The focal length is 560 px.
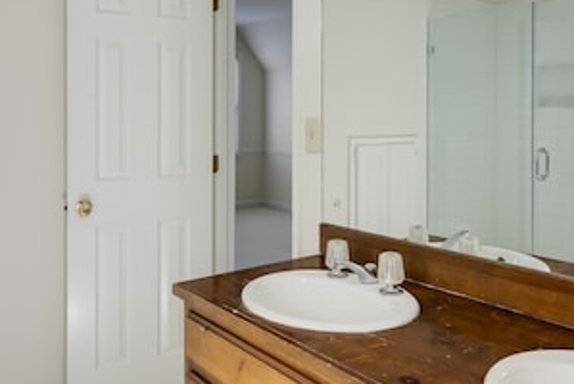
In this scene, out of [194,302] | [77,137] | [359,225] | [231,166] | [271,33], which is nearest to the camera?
[194,302]

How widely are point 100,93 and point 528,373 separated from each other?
1.82 metres

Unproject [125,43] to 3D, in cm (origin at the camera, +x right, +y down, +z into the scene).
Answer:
(-65, -61, 222)

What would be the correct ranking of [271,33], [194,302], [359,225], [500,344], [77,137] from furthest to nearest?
[271,33]
[77,137]
[359,225]
[194,302]
[500,344]

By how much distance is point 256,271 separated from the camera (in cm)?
166

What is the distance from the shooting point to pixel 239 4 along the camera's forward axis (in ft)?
18.5

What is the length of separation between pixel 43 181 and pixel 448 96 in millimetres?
1592

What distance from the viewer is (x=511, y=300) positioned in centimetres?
129

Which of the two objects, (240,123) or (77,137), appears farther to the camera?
(240,123)

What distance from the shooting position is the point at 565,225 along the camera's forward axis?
4.16ft

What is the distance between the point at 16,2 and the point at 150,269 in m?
1.18

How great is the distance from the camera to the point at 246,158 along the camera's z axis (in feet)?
25.3

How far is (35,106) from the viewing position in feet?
7.16

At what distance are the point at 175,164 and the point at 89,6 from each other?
2.37ft

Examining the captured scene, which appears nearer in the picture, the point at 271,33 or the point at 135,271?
the point at 135,271

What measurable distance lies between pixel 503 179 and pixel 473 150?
0.12 metres

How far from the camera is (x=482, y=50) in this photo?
1.40m

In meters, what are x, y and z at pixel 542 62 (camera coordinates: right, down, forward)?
(0.59, -0.30, 1.26)

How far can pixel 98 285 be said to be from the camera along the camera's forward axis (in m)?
2.32

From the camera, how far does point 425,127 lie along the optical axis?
1.58 m

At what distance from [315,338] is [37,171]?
153 cm

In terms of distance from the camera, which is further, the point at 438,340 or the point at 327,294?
the point at 327,294

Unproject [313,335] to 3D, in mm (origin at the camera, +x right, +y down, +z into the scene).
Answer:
(56, 282, 1179)
